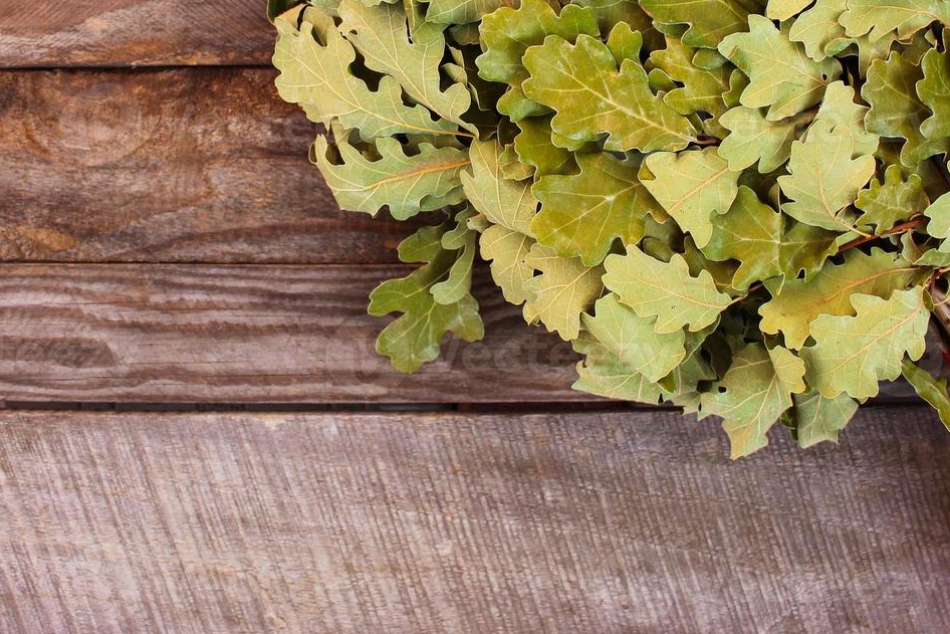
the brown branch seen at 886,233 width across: 0.3 cm
